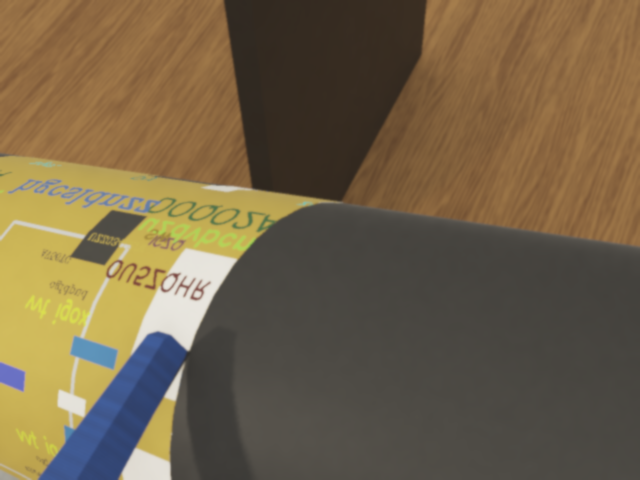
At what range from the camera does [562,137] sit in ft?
5.934

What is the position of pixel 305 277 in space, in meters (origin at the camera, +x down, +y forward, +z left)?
(0.007, 0.156, 0.003)

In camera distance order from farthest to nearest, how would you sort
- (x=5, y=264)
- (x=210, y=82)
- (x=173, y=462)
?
(x=210, y=82) → (x=5, y=264) → (x=173, y=462)

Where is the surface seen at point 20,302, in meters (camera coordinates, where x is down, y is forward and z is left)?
(0.014, 0.189, 0.066)

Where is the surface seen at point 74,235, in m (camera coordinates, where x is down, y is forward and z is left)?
(-0.001, 0.192, 0.055)

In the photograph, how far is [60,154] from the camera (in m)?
1.819

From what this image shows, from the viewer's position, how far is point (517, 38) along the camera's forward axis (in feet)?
6.506

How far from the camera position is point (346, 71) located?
4.780ft

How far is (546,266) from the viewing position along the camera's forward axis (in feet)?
0.463

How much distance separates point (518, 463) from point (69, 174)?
147 mm

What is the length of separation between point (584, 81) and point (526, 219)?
16.44 inches

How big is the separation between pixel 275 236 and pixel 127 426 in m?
0.047

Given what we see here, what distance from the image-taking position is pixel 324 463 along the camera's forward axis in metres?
0.138

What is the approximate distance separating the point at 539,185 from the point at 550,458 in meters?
1.678

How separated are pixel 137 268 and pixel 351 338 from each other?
55 mm

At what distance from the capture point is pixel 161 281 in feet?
0.559

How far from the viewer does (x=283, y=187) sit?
1.351 meters

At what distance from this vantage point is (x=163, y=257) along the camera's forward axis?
0.175 meters

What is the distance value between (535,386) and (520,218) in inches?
63.47

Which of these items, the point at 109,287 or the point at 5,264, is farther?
the point at 5,264

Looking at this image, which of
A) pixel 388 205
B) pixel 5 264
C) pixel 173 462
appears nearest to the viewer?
pixel 173 462

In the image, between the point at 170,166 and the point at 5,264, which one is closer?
the point at 5,264
